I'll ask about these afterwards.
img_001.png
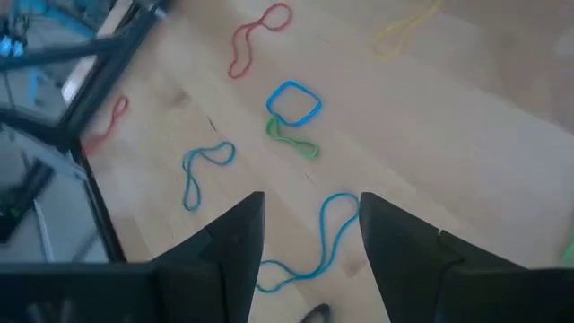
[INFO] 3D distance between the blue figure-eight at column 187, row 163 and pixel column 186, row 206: 0.058 meters
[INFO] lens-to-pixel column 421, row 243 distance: 0.067 meters
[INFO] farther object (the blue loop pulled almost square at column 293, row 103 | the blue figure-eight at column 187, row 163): the blue figure-eight
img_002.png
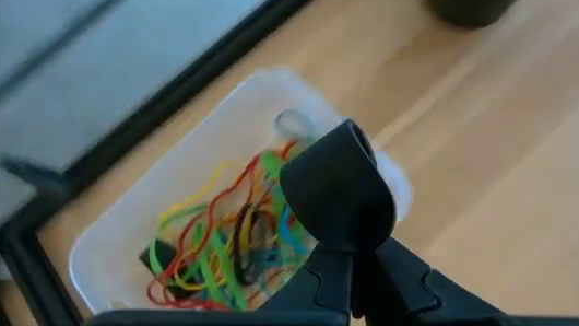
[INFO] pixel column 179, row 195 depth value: 0.307 meters
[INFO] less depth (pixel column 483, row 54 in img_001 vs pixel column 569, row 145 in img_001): pixel column 569, row 145 in img_001
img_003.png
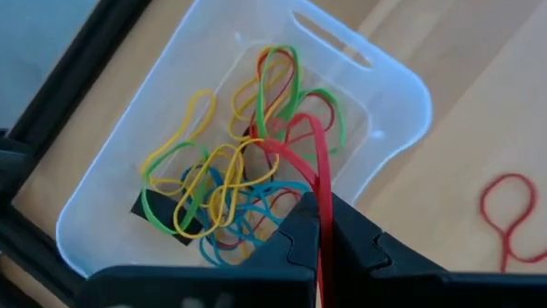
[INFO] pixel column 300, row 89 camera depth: 0.235 meters
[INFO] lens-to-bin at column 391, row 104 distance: 0.231 meters
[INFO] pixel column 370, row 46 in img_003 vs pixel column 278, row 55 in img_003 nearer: pixel column 370, row 46 in img_003
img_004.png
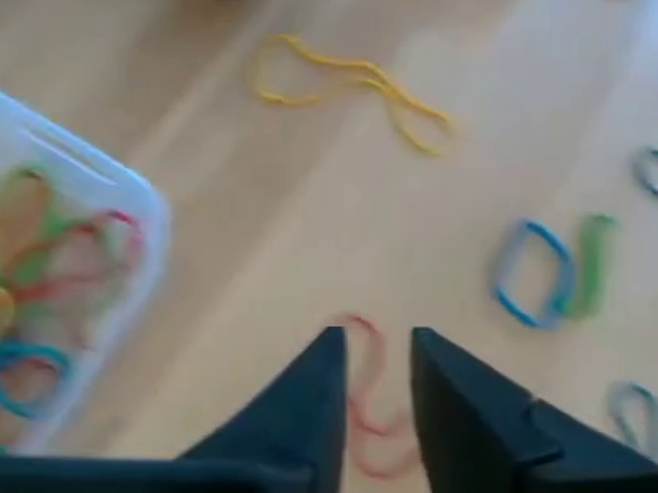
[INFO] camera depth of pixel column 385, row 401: 0.310 meters
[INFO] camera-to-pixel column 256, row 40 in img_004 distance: 0.352 meters
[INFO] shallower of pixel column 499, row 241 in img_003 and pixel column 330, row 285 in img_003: pixel column 330, row 285 in img_003
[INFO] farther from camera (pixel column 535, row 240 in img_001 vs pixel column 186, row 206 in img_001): pixel column 186, row 206 in img_001
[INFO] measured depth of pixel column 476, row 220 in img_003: 0.230 meters
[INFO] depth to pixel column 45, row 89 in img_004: 0.318 meters
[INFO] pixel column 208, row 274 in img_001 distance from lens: 0.053 meters
